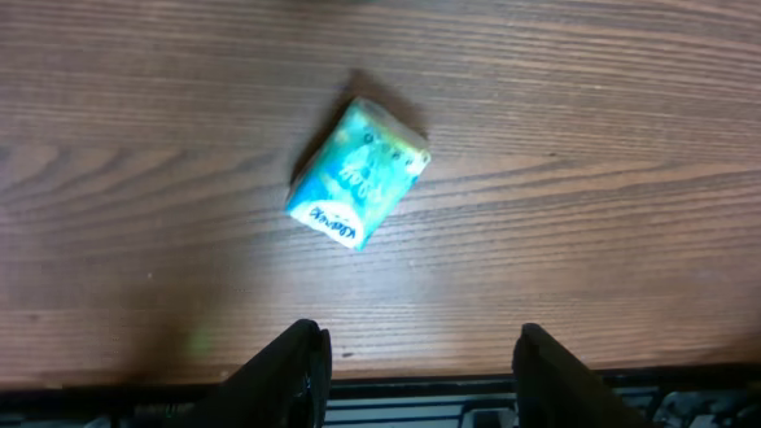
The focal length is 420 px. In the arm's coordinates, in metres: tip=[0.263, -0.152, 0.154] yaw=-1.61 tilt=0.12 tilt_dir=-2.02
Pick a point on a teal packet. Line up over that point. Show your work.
Teal packet: pixel (370, 161)
Going straight down, the gripper lands at: (385, 130)
Offset right in the picture ~ -0.009 m
Offset up in the picture ~ -0.015 m
Picture right, in the arm's axes = (cos(yaw), sin(yaw)) = (cos(-1.61), sin(-1.61)) = (-0.039, -0.999)
Picture up, in the arm's axes = (-sin(yaw), cos(yaw)) = (0.999, -0.039)
Move = offset right * picture right + offset up * picture up = -0.009 * (-0.039, -0.999) + (-0.015) * (0.999, -0.039) = (-0.015, 0.010) m
Target = tip + move = (0.263, -0.152) + (-0.015, 0.010) = (0.248, -0.142) m
Length of the move = sqrt((-0.015)**2 + 0.010**2) = 0.018 m
Lined up before the move (within 0.02 m)? 0.018 < 0.02, so yes
